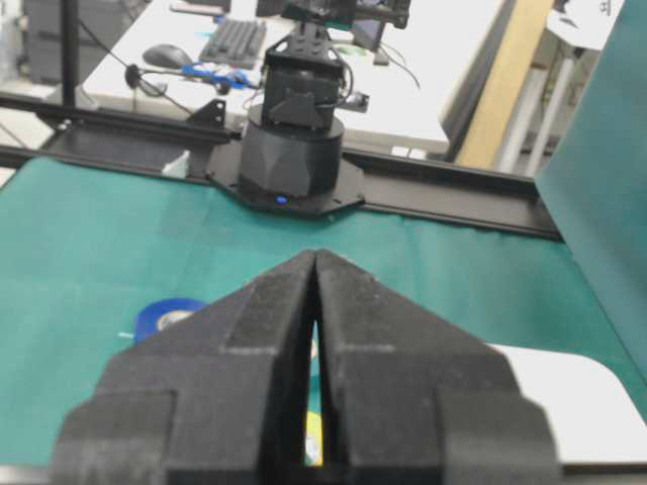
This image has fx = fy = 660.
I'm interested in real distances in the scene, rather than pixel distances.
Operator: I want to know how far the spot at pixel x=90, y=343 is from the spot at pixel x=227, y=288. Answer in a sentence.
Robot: That's roughly 0.14 m.
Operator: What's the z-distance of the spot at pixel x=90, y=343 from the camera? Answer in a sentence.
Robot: The depth is 0.54 m.
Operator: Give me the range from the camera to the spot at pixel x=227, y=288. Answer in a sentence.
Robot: It's 0.63 m away.
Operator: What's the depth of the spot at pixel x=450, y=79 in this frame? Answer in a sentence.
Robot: That's 2.21 m.
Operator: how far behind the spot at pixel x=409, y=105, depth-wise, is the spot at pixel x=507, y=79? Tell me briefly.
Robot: 0.75 m behind.
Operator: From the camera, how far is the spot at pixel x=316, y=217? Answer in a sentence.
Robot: I'd say 0.77 m.
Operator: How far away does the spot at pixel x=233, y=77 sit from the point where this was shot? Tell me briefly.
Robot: Around 1.26 m.
